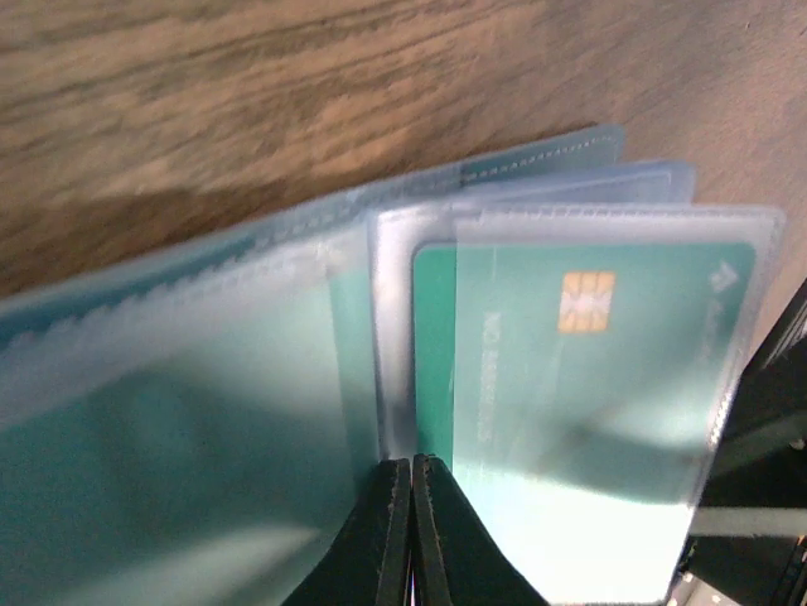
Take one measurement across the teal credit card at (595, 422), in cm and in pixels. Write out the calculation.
Physical span ≈ 5.6 cm
Opposite edges: (418, 422), (713, 422)
Apparent span = 713 - 418 = 295 px
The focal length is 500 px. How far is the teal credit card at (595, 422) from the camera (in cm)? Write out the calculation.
Depth = focal length × physical span / apparent span = 500 × 5.6 / 295 = 9.5 cm
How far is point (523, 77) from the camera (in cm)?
9.5
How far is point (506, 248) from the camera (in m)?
0.080
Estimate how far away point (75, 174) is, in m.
0.052
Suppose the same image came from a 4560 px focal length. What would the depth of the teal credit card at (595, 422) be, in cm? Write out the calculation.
Depth = focal length × physical span / apparent span = 4560 × 5.6 / 295 = 86.6 cm
